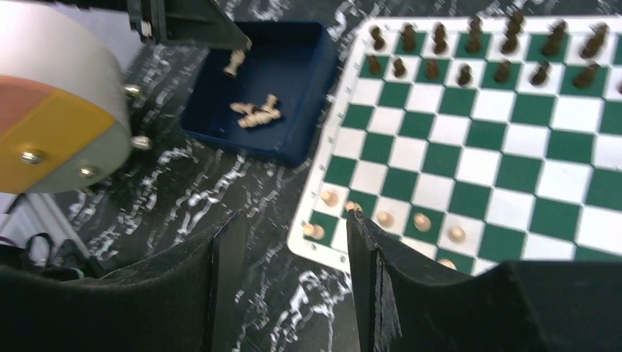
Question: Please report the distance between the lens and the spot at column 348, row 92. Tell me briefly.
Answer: I'd estimate 16.6 in.

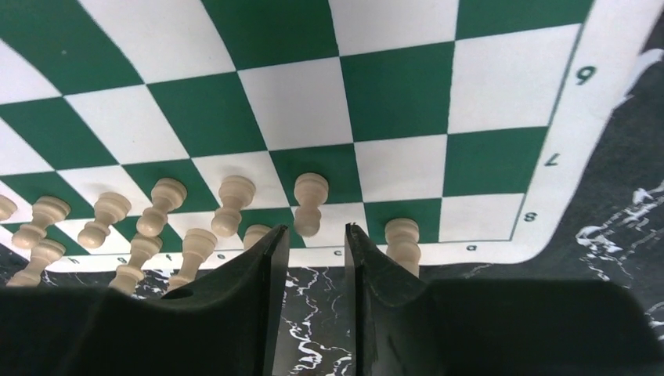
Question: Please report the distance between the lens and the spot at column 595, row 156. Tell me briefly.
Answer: I'd estimate 5.2 in.

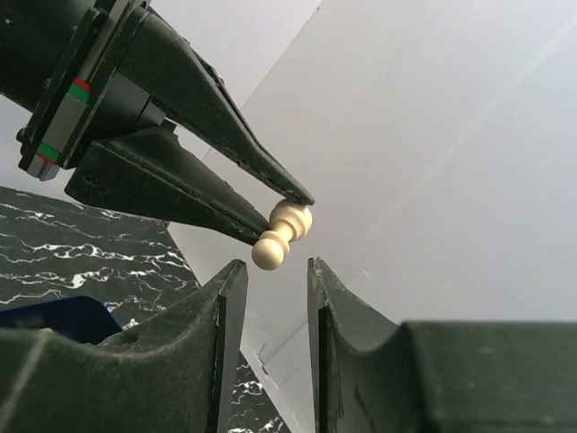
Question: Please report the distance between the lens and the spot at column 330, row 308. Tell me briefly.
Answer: I'd estimate 3.6 in.

